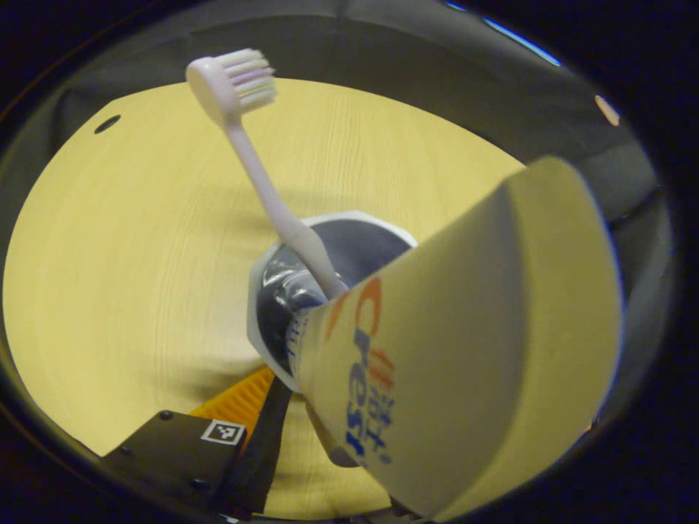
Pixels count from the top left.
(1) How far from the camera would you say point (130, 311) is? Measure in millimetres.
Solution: The camera is 141 mm from point (130, 311).
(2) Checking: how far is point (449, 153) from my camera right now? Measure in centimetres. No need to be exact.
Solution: Approximately 33 cm.
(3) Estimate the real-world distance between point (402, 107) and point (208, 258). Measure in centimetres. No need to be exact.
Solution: 43 cm
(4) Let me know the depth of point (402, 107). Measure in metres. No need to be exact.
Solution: Close to 0.34 m.
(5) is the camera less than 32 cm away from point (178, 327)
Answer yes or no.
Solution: Yes.
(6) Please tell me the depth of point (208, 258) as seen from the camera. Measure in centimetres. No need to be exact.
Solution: Somewhere near 18 cm.
